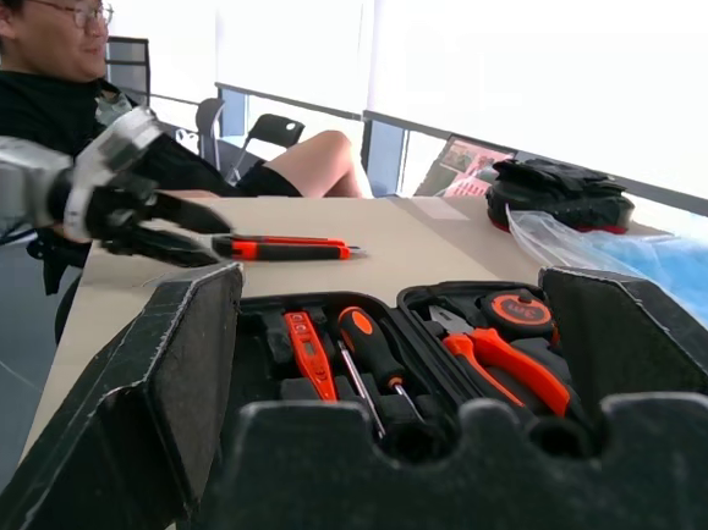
Verify: point (121,349) has smaller depth from the camera than point (468,329).
a) Yes
b) No
=> a)
How far does point (181,478) lie from the point of view of this shot?
a) 31 millimeters
b) 66 millimeters
c) 139 millimeters
=> b)
Would you say point (659,312) lies more than 29 millimeters from where the camera is?
a) Yes
b) No
=> a)
distance from point (91,154) to point (318,159)?
a) 428 millimeters
b) 205 millimeters
c) 893 millimeters
=> c)
Distance of point (91,154) from camera < 100 millimeters?
a) No
b) Yes
=> a)
